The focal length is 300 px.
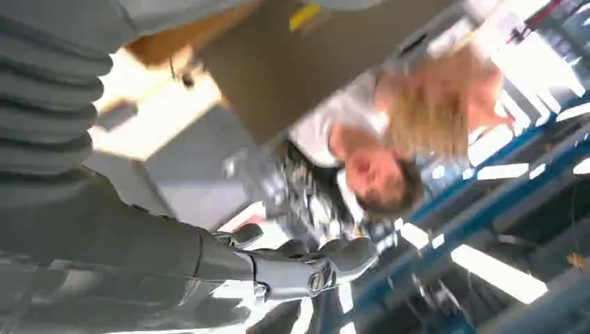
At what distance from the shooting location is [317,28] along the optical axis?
39.9cm

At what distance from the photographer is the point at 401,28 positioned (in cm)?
37.1

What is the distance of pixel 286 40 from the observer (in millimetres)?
407

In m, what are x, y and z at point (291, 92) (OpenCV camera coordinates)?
(-0.006, -0.099, 0.390)

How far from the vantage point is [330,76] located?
38.1cm

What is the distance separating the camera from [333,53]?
15.18 inches

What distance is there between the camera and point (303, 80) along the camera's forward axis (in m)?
0.389

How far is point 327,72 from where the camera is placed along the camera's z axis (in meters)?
0.383

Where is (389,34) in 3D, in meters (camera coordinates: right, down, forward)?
(0.117, -0.168, 0.373)

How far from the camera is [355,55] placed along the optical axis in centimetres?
37.8

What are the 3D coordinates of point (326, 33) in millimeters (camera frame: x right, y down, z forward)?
(41, -178, 392)

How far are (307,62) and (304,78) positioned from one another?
0.022 m

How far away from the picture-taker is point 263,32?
1.381 ft
